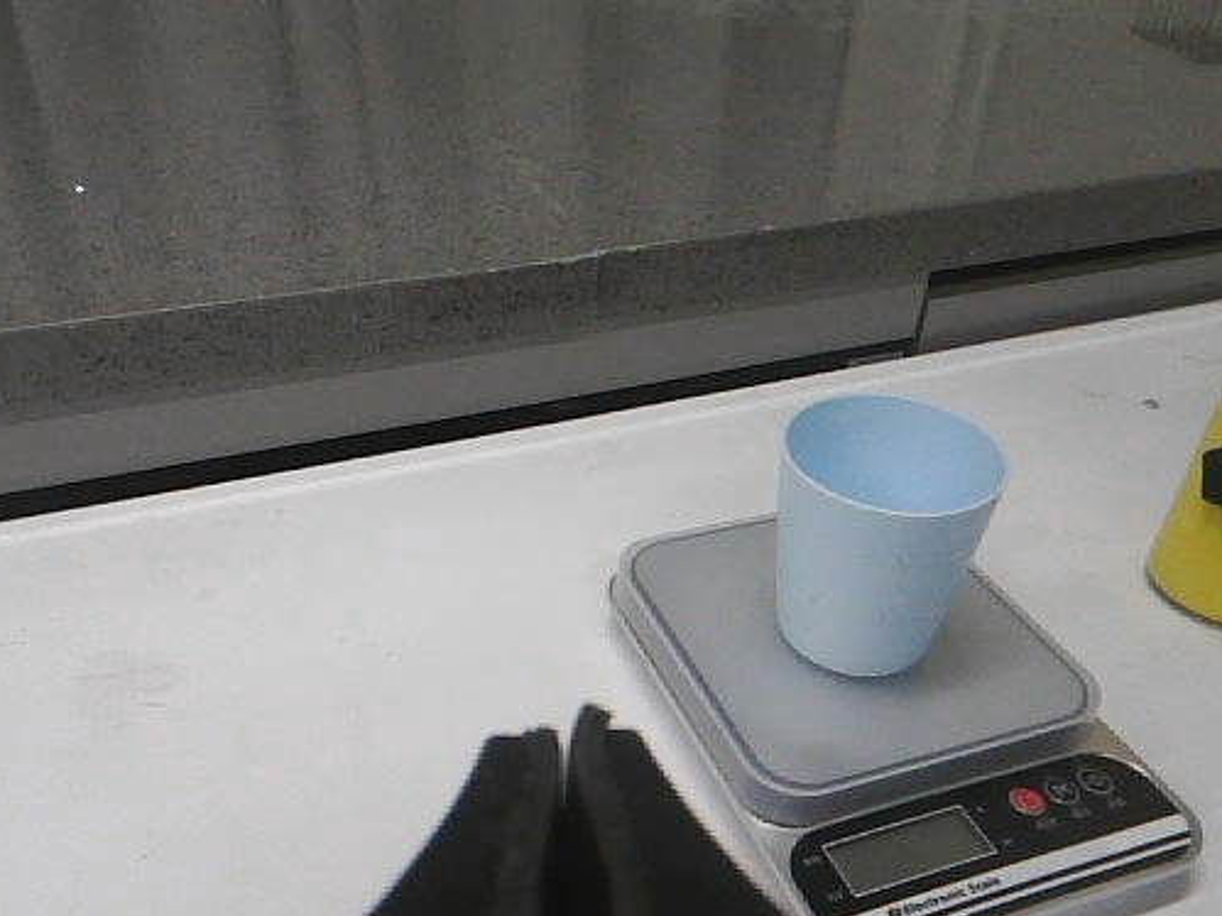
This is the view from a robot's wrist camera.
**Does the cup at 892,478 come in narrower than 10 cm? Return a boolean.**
true

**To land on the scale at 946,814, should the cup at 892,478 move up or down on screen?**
down

